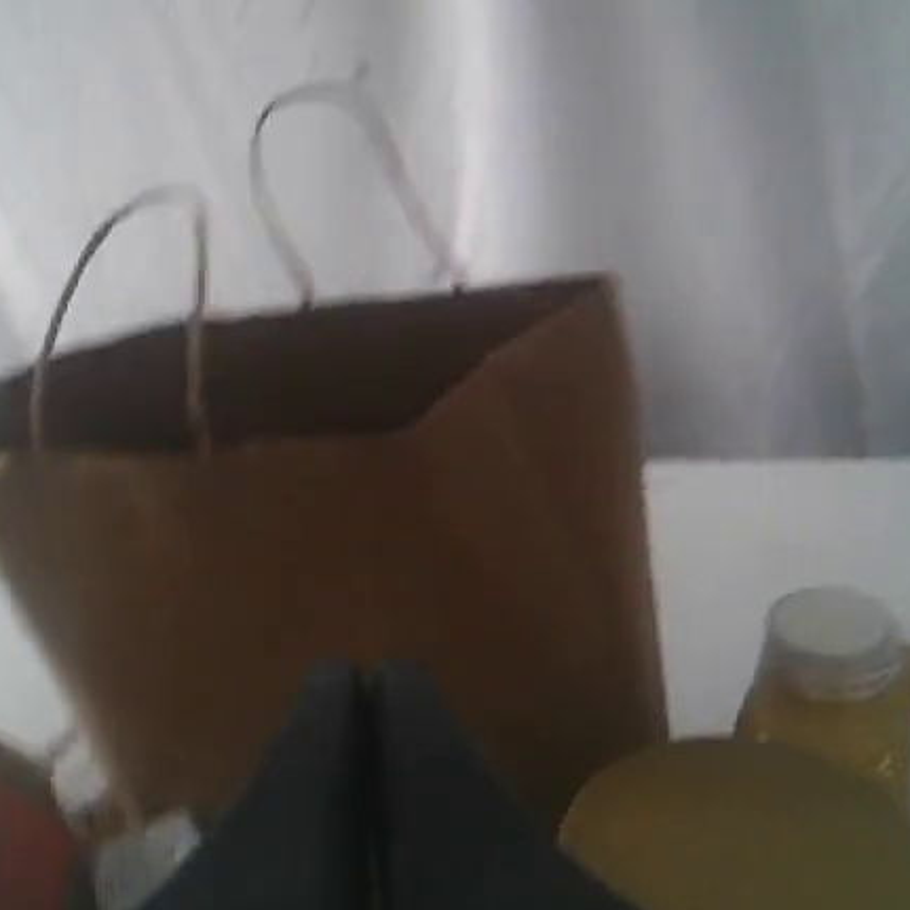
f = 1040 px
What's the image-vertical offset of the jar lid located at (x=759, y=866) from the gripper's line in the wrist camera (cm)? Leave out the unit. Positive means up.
-12.2
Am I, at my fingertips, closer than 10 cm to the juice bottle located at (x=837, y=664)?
No
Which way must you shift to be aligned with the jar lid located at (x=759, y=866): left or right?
right
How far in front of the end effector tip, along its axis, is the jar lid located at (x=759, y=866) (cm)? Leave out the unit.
11.5
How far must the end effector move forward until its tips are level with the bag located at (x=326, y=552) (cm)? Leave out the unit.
21.3
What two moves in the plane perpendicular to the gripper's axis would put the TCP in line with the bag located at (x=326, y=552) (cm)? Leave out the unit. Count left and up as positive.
(0.4, -7.8)
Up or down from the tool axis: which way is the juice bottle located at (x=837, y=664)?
down
